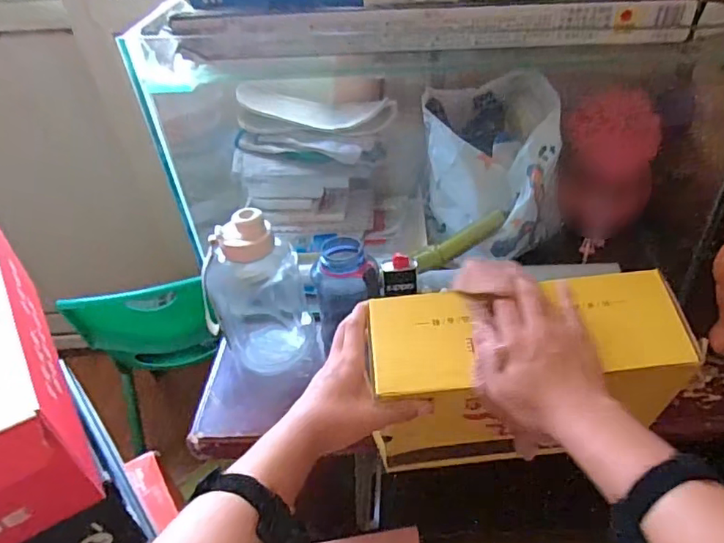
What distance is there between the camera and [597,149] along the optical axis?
84.5 centimetres

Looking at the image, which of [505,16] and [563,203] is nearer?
[505,16]

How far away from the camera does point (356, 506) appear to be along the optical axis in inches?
38.67

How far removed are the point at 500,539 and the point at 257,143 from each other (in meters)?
0.805

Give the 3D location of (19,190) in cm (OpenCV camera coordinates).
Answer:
(-70.8, -16.4, 121.7)

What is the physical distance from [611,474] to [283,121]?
30.14 inches

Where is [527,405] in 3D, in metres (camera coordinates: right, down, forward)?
(0.142, 0.115, 0.442)

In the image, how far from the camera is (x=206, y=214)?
38.71 inches

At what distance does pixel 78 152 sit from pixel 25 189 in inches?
5.10

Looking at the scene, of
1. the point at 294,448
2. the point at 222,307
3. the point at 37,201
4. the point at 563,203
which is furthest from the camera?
the point at 37,201

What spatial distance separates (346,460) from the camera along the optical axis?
101.5cm

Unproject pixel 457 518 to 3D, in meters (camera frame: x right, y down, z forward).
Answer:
(0.173, 0.444, 0.931)

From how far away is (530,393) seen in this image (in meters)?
0.442

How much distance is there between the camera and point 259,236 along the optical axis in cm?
69.6

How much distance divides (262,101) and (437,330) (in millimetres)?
613

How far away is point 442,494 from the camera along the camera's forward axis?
960 millimetres

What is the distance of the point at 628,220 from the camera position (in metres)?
0.865

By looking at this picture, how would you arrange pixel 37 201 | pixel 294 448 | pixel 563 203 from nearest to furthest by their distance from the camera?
1. pixel 294 448
2. pixel 563 203
3. pixel 37 201

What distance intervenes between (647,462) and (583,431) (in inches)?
2.04

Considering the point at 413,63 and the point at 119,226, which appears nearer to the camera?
the point at 413,63

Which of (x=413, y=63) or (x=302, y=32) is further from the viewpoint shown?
(x=413, y=63)

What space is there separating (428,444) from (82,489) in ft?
1.097

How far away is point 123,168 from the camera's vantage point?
1276 millimetres
